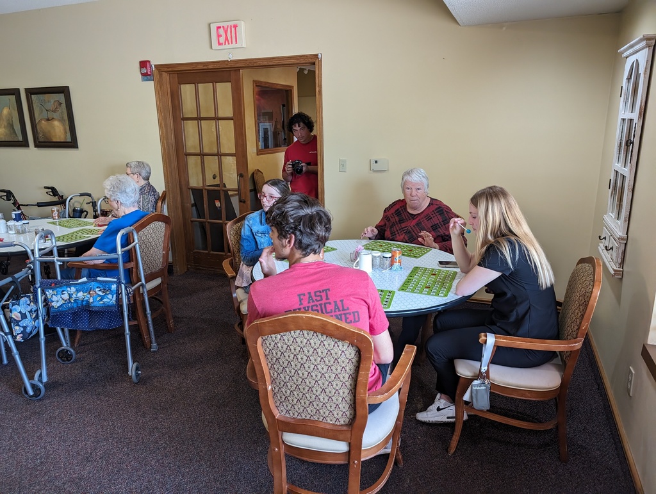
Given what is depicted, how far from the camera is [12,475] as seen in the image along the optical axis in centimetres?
198

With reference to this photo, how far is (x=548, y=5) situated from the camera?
2.73 m

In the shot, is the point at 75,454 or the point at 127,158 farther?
the point at 127,158

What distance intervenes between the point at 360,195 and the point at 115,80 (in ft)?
8.77

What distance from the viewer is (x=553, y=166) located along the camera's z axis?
10.8 ft

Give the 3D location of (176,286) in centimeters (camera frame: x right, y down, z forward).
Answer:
(-142, 37, 428)

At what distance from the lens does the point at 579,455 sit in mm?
2012

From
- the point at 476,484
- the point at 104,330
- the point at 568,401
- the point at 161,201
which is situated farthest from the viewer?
the point at 161,201

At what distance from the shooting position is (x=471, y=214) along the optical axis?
211 cm

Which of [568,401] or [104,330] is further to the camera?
[104,330]

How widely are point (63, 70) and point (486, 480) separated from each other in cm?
510

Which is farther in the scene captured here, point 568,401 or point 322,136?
point 322,136

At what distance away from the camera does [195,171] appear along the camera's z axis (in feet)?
15.1

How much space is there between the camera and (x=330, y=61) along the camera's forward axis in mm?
3668

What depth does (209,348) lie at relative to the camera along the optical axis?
3.04 metres

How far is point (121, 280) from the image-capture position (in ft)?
8.40

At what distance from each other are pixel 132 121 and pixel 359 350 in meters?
4.06

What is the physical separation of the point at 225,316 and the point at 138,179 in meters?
1.52

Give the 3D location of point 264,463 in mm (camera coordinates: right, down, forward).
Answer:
(-278, 954, 2006)

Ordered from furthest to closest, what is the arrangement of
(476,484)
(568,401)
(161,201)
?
(161,201), (568,401), (476,484)

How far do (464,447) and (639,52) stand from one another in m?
2.11

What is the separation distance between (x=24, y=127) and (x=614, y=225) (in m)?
5.63

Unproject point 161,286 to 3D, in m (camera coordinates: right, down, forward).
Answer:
(-1.19, 0.28, 3.23)
